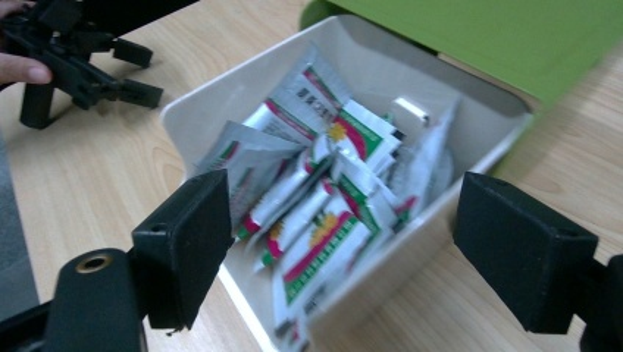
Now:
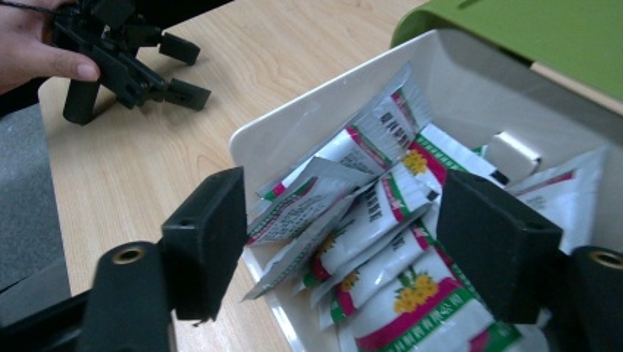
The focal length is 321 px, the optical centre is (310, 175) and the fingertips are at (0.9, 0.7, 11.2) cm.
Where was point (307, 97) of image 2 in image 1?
[229, 76]
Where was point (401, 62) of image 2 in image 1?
[309, 44]
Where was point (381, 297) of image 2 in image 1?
[301, 239]
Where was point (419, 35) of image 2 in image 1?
[321, 21]
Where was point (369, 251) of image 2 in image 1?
[289, 202]
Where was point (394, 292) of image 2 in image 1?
[310, 233]
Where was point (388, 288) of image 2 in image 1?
[306, 230]
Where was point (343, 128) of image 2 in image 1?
[262, 101]
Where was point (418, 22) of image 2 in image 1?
[320, 10]
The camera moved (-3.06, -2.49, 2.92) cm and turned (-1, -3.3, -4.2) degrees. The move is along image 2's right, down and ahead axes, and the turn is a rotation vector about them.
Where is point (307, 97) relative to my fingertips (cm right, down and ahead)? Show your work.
Same point in image 1: (229, 76)
Lens distortion: small
With the camera's turn undone = (229, 76) rotated by (1, 3.3, 4.2) degrees = (256, 66)
Shift in x = 256 - 307 = -51 px
Pixels from centre = 256 - 310 = -54 px
Depth = (focal length · move right - pixels from centre · move ahead) / shift = (321 · (-3.06) - (-54) · 2.92) / (-51) = (-982.26 - (-157.68)) / (-51) = -824.58 / (-51) = 16.2 cm
Right of the camera = (x - centre x) · depth / focal length = (307 - 310) · 16.2 / 321 = -0.2 cm
Down from the camera = (y - centre y) · depth / focal length = (97 - 175) · 16.2 / 321 = -3.9 cm
Offset = (right, down, depth) - fingertips = (-0.2, -3.9, 16.2) - (0.9, 0.7, 11.2) = (-1.1, -4.6, 5.0) cm
If I closed now, would that point be between the fingertips? no
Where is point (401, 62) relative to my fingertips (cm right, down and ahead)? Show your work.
Same point in image 1: (309, 44)
Lens distortion: small
With the camera's turn undone = (309, 44) rotated by (1, 3.3, 4.2) degrees = (337, 38)
Shift in x = 337 - 401 = -64 px
Pixels from centre = 337 - 310 = 27 px
Depth = (focal length · move right - pixels from centre · move ahead) / shift = (321 · (-3.06) - 27 · 2.92) / (-64) = (-982.26 - 78.84) / (-64) = -1061.1 / (-64) = 16.6 cm
Right of the camera = (x - centre x) · depth / focal length = (401 - 310) · 16.6 / 321 = 4.7 cm
Down from the camera = (y - centre y) · depth / focal length = (62 - 175) · 16.6 / 321 = -5.8 cm
Offset = (right, down, depth) - fingertips = (4.7, -5.8, 16.6) - (0.9, 0.7, 11.2) = (3.8, -6.5, 5.4) cm
If I closed now, would that point be between the fingertips? no
